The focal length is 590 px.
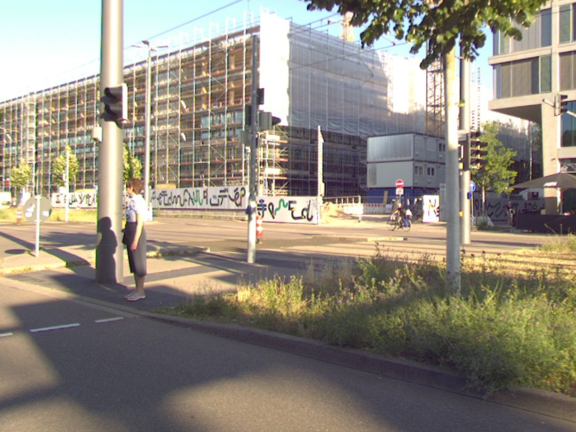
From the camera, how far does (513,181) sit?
37.3 m

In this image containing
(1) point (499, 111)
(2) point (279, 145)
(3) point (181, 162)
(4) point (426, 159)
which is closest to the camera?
(1) point (499, 111)

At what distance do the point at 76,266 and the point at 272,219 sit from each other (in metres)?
36.1

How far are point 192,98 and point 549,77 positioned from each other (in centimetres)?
4540

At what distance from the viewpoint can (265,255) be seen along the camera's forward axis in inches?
567

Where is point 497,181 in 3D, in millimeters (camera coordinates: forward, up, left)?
(37269, 2165, -13641)

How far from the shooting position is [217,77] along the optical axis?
227ft

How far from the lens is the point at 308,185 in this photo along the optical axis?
2702 inches

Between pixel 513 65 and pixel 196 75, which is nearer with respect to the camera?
pixel 513 65

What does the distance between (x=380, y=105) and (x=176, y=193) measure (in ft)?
104

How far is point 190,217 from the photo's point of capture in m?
58.9

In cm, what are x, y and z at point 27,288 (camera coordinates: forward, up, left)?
(985, -112, 418)

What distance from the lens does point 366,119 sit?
76.2m

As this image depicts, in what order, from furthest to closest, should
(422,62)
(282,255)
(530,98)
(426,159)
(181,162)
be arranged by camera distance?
(181,162), (426,159), (530,98), (282,255), (422,62)

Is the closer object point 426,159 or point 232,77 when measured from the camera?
point 426,159

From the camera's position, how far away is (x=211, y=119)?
7204 centimetres

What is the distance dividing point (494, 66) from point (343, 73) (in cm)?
3359

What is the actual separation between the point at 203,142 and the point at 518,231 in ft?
154

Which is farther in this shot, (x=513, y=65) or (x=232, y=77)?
(x=232, y=77)

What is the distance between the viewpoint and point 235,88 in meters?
66.2

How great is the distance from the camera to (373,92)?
253ft

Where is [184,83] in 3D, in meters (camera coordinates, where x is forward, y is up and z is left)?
(73.43, 16.03, 12.79)

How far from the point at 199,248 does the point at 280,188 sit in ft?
208
